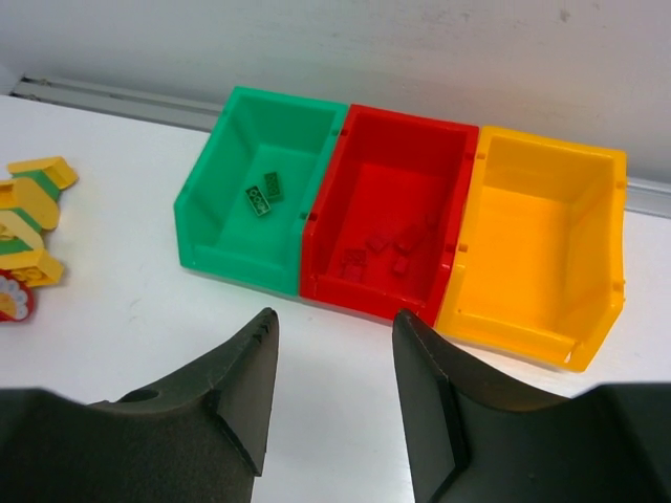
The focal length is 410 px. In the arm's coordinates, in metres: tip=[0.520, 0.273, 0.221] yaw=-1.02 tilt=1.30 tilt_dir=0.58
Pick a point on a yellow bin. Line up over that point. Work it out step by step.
Yellow bin: at (535, 292)
Going straight down, the gripper lands at: (366, 398)
Offset right in the image ≈ 0.159 m
Offset up in the image ≈ 0.088 m
Image right, in the arm's axes = (cos(yaw), sin(yaw)) = (cos(-1.02), sin(-1.02)) = (0.523, -0.852)
Image up, in the arm's axes = (-sin(yaw), cos(yaw)) = (0.852, 0.523)
Move = offset right × image right + offset up × image up = 0.159 × (0.523, -0.852) + 0.088 × (0.852, 0.523) = (0.158, -0.089) m
Goal = tip + move = (0.520, 0.273) + (0.158, -0.089) = (0.678, 0.184) m
Length of the move = √(0.158² + (-0.089)²) = 0.181 m
Lined up before moving (within 0.02 m)? 0.181 ≥ 0.02, so no
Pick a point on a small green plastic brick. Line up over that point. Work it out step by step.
Small green plastic brick: at (255, 198)
Going straight down, the gripper lands at: (366, 398)
Offset right in the image ≈ -0.106 m
Offset up in the image ≈ 0.196 m
Image right, in the arm's axes = (cos(yaw), sin(yaw)) = (cos(-1.02), sin(-1.02)) = (0.523, -0.852)
Image up, in the arm's axes = (-sin(yaw), cos(yaw)) = (0.852, 0.523)
Move = offset right × image right + offset up × image up = -0.106 × (0.523, -0.852) + 0.196 × (0.852, 0.523) = (0.112, 0.193) m
Goal = tip + move = (0.520, 0.273) + (0.112, 0.193) = (0.632, 0.466) m
Length of the move = √(0.112² + 0.193²) = 0.223 m
Lined up before moving (within 0.02 m)? 0.223 ≥ 0.02, so no
